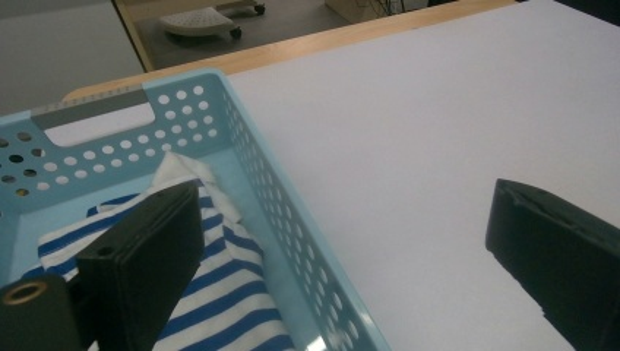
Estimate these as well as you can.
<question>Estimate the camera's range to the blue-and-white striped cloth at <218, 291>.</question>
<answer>Approx. 20.3cm.</answer>
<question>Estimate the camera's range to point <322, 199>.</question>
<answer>Approx. 28.2cm.</answer>
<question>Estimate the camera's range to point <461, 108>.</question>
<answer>Approx. 36.3cm.</answer>
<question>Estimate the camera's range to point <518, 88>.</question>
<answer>Approx. 38.8cm.</answer>
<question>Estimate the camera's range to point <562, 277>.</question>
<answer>Approx. 6.9cm.</answer>
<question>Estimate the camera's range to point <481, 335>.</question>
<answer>Approx. 20.7cm.</answer>
